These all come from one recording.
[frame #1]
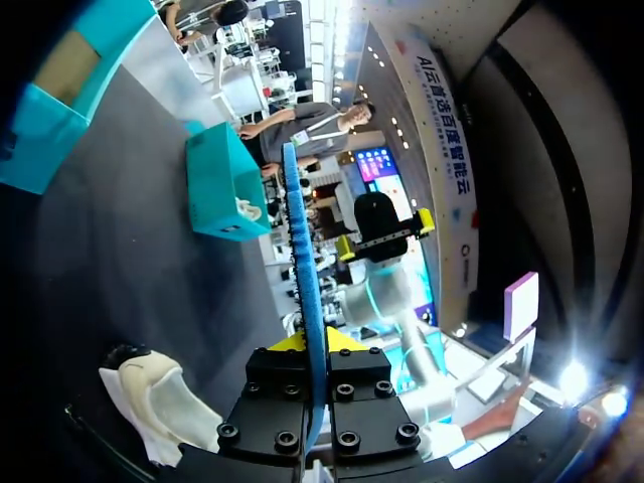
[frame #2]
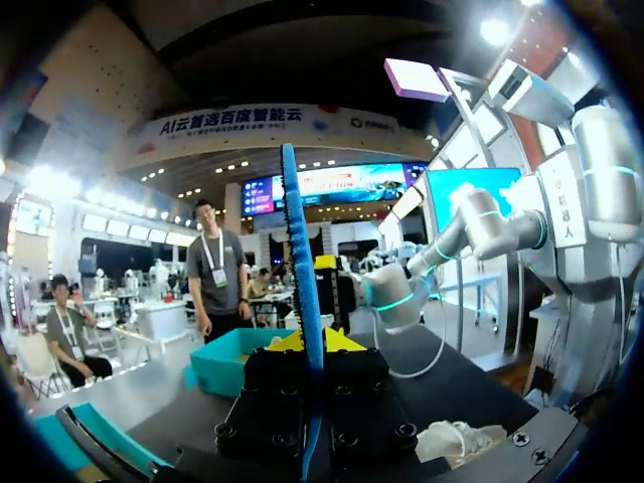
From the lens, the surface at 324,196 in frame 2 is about 6.91 m away.
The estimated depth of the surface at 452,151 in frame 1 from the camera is 4.64 m.
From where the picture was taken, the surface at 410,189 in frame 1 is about 6.68 m away.
